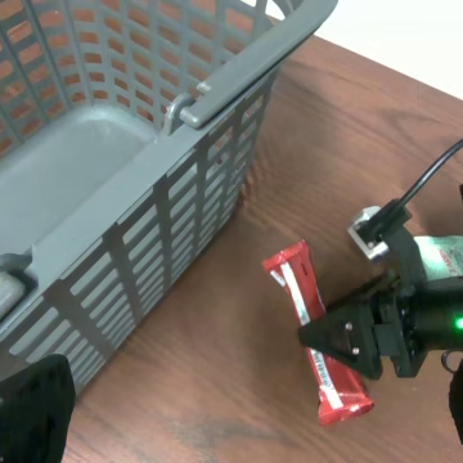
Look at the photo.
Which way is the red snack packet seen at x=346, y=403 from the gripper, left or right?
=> Right.
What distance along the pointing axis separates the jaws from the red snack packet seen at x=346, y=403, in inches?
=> 7.8 in.
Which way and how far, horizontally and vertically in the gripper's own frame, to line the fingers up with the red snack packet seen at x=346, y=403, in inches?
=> Right: 3.1 in and down: 9.1 in.
